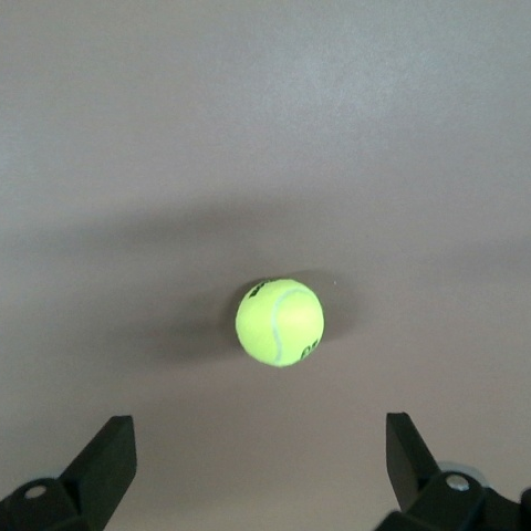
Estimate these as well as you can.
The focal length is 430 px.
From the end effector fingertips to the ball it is 0.16 m.
